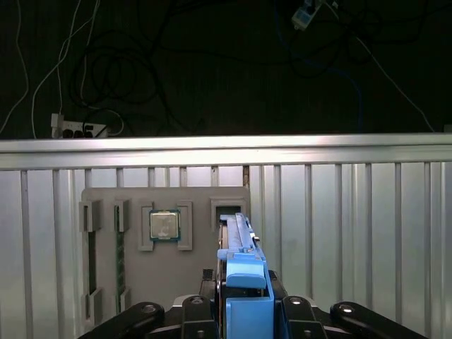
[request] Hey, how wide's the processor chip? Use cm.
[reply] 3 cm
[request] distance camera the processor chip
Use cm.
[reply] 33 cm
